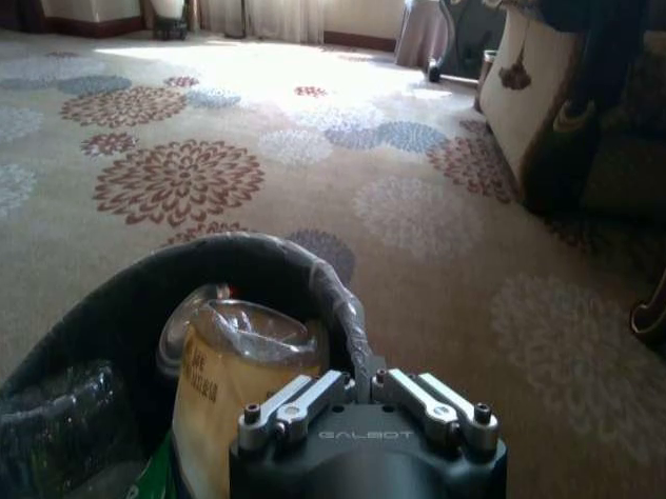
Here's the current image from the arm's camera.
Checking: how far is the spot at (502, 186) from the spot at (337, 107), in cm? 98.4 centimetres
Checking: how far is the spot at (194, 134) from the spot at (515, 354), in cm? 141.9 centimetres
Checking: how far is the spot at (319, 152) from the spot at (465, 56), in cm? 177.9 centimetres
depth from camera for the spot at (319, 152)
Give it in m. 1.509 metres
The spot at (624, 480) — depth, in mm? 583 millimetres
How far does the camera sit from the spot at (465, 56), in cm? 265.8 centimetres
